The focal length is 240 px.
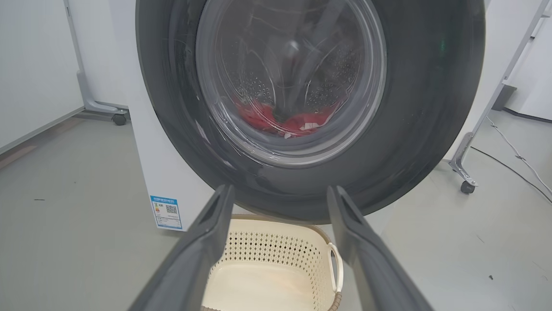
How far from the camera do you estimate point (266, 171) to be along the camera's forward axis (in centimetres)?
42.1

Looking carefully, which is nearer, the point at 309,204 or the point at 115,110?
the point at 309,204

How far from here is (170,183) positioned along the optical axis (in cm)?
50.9

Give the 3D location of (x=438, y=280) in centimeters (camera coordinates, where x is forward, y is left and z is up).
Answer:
(59.7, -44.7, -34.4)

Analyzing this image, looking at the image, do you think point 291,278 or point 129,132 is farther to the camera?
point 129,132

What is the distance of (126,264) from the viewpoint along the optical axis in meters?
0.504

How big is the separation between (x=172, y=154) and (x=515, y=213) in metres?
1.272

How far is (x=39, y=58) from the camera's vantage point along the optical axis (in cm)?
80.7

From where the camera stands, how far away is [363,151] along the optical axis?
382mm

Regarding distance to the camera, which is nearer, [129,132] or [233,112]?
[233,112]

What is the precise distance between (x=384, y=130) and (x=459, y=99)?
121 millimetres

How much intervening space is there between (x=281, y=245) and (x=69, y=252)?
462mm

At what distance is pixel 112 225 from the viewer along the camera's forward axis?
57.8cm

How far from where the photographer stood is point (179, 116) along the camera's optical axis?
1.336 ft

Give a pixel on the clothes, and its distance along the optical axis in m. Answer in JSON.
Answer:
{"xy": [305, 121], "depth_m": 0.449}

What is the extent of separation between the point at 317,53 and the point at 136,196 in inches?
24.32

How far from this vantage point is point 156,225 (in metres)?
0.606

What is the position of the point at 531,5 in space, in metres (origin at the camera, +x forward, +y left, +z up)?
(0.723, -0.857, 0.509)
